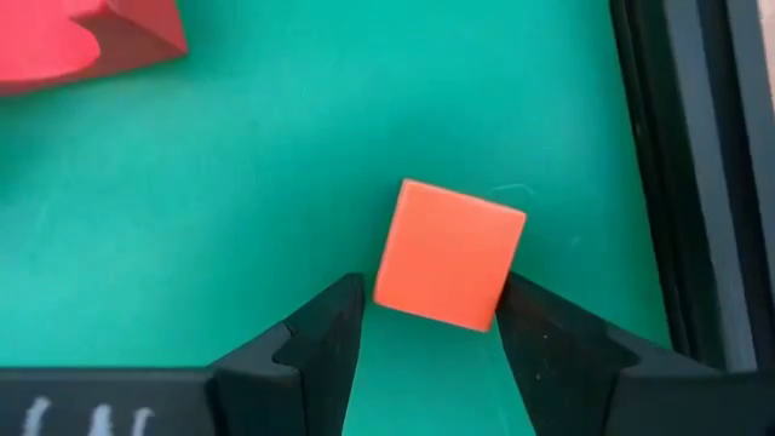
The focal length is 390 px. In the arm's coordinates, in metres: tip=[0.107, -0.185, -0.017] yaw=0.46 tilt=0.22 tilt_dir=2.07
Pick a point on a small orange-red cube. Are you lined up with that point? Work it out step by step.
Small orange-red cube: pixel (451, 252)
Where the gripper would land: (426, 287)
Gap right in the picture ≈ 0.004 m
Gap up in the picture ≈ 0.014 m
Picture right, in the arm's axes = (cos(yaw), sin(yaw)) = (cos(0.46), sin(0.46)) = (0.896, 0.444)
Picture up, in the arm's axes = (-sin(yaw), cos(yaw)) = (-0.444, 0.896)
Move = gap right × picture right + gap up × picture up = 0.004 × (0.896, 0.444) + 0.014 × (-0.444, 0.896) = (-0.003, 0.014) m
New position = tip + move = (0.107, -0.185) + (-0.003, 0.014) = (0.104, -0.171) m
Distance to move = √((-0.003)² + 0.014²) = 0.014 m
Lined up (within 0.02 m)? 0.014 < 0.02, so yes
